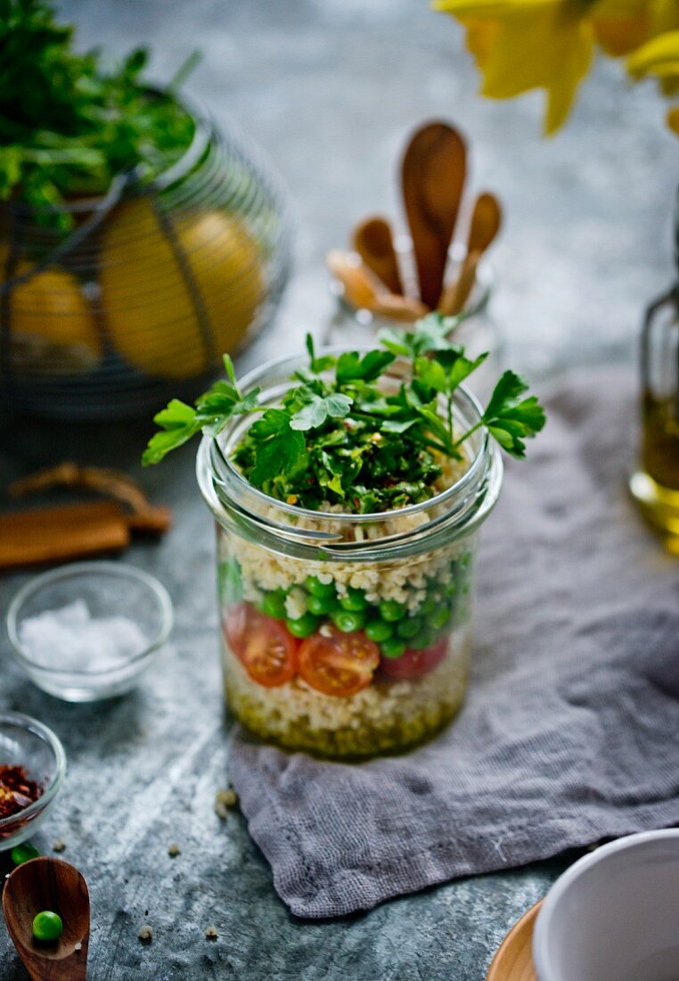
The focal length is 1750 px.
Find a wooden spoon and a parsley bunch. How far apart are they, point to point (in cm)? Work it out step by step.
Wooden spoon: at (433, 201), depth ≈ 71.2 cm
Parsley bunch: at (356, 423), depth ≈ 58.3 cm
Offset across the image ≈ 10.0 cm
Depth offset = 71.2 - 58.3 = 12.9 cm
Total distance = sqrt(offset across the image^2 + depth offset^2) = sqrt(10.0^2 + 12.9^2) = 16.3 cm
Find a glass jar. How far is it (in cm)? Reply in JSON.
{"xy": [347, 601], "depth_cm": 56.7}
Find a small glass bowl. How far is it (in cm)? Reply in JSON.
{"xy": [101, 604], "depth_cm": 66.4}
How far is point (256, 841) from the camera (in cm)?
59.0
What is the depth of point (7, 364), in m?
0.70
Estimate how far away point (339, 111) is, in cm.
93.0
